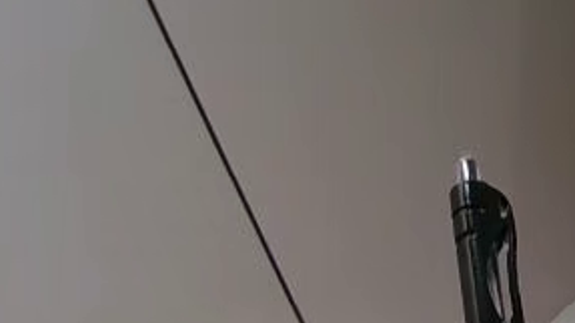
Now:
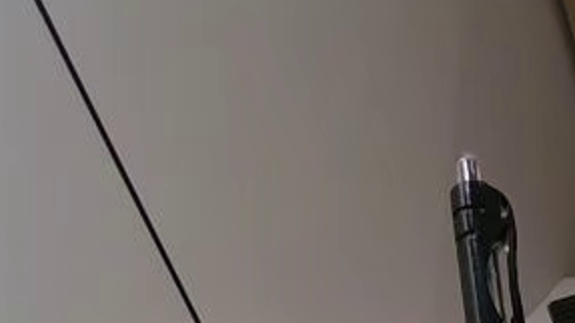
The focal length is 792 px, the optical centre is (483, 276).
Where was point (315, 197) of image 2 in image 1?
[390, 168]
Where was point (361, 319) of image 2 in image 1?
[432, 286]
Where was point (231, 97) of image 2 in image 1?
[313, 73]
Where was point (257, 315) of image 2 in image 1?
[336, 280]
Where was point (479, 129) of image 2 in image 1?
[545, 103]
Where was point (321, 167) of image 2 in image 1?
[396, 140]
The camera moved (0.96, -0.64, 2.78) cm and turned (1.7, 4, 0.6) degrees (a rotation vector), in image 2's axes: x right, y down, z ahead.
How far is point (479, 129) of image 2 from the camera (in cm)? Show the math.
In image 1: (545, 103)
Lens distortion: small
Corrected for the turn = (545, 103) rotated by (-1.7, -4, -0.6) degrees = (488, 128)
Shift in x = 488 - 479 = 9 px, too small to triangulate
Depth by eye: about 80.8 cm
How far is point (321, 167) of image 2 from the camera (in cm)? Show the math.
In image 1: (396, 140)
Lens distortion: small
Corrected for the turn = (396, 140) rotated by (-1.7, -4, -0.6) degrees = (339, 164)
Shift in x = 339 - 321 = 18 px
Pixels from centre = 339 - 483 = -144 px
Depth = (focal length * move right - pixels from centre * move ahead) / shift = (792 * 0.96 - (-144) * 2.78) / 18 = (760.32 - (-400.32)) / 18 = 1160.64 / 18 = 64.5 cm
